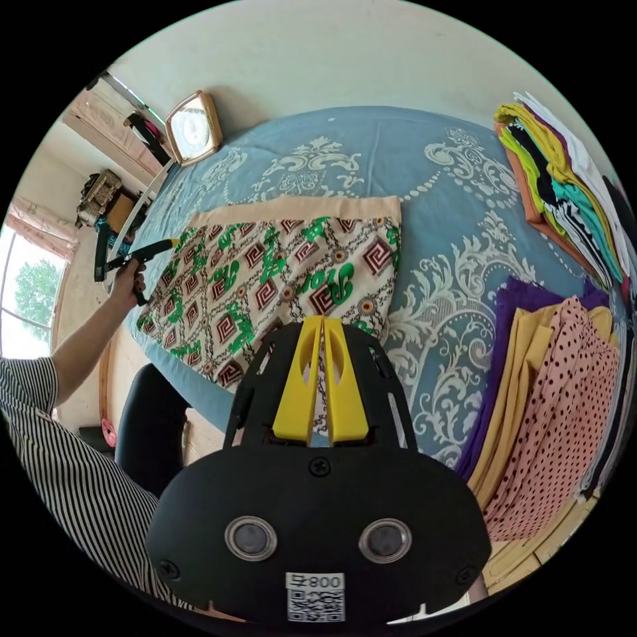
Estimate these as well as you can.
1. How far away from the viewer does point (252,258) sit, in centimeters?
About 42.6 cm.
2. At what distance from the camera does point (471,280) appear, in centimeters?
About 27.8 cm.
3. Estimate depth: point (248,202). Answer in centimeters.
About 51.1 cm.
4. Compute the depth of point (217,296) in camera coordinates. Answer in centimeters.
About 43.5 cm.
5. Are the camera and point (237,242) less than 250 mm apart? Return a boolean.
False
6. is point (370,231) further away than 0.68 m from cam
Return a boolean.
False
